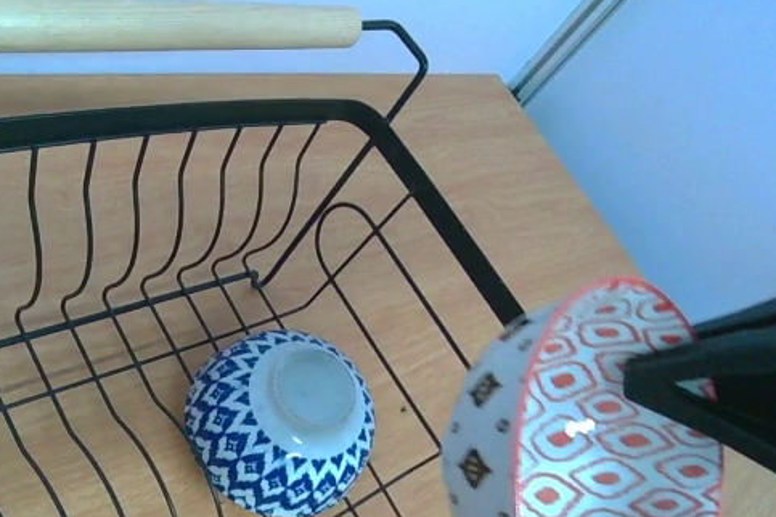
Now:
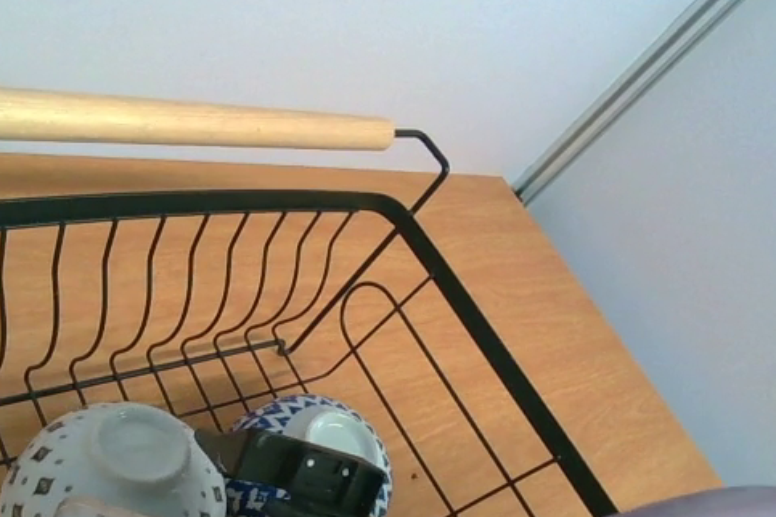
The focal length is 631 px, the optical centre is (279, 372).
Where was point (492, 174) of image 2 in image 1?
[486, 71]
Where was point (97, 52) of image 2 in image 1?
out of view
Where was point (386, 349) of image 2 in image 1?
[369, 274]
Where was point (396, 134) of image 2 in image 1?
[363, 26]
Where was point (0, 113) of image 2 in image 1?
out of view
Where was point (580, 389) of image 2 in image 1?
hidden
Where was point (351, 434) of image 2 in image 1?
[325, 371]
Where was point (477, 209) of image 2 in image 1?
[469, 113]
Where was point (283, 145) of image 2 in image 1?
[226, 46]
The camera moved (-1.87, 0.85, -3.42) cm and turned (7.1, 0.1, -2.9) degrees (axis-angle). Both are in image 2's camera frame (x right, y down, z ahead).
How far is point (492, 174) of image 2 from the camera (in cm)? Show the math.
Match in image 1: (486, 71)
Lens distortion: small
Without the rotation = (486, 71) rotated by (-7.1, -0.1, 2.9) degrees = (487, 172)
Shift in x = 487 - 492 = -5 px, too small to triangulate
Estimated depth ≈ 84.5 cm
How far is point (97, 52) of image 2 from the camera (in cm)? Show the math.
Match in image 1: out of view, so can't triangulate
Estimated depth ≈ 44.0 cm
